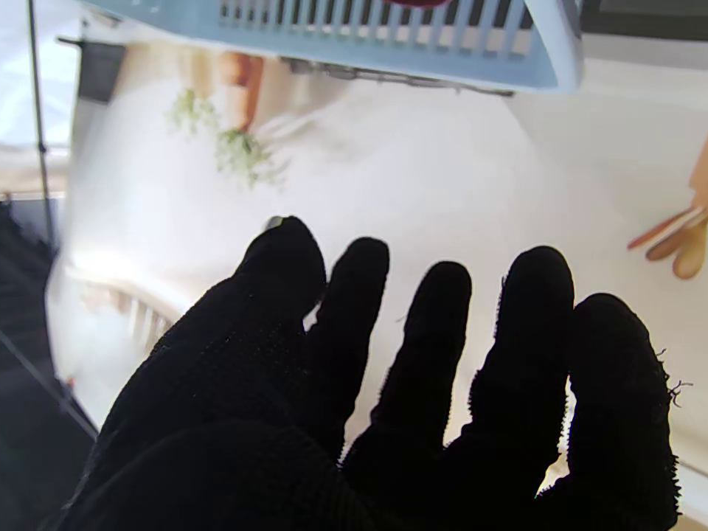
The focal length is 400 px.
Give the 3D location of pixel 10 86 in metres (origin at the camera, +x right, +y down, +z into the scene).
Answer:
(-1.978, -1.030, 2.370)

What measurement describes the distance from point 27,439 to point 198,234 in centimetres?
261.6

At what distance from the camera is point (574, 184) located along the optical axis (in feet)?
1.447

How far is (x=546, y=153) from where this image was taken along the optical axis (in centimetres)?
45.6

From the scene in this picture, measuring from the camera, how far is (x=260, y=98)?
2.477ft

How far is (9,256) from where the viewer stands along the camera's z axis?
394.5cm

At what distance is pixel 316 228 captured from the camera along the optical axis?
0.683 meters

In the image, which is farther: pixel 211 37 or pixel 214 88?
pixel 214 88

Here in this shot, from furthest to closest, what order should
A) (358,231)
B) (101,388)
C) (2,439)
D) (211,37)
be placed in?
(2,439), (101,388), (358,231), (211,37)

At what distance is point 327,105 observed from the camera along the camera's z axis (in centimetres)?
66.0

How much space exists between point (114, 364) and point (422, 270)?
957 millimetres

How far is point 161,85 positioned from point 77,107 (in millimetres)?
377

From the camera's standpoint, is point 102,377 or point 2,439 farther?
point 2,439

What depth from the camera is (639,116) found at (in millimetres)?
402

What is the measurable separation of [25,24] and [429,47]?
9.781ft

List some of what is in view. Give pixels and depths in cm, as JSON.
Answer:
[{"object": "basket", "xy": [422, 37], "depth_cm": 33.7}]

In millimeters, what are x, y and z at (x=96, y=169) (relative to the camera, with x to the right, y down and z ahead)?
(-620, -230, 994)

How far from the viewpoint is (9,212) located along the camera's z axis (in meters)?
4.319
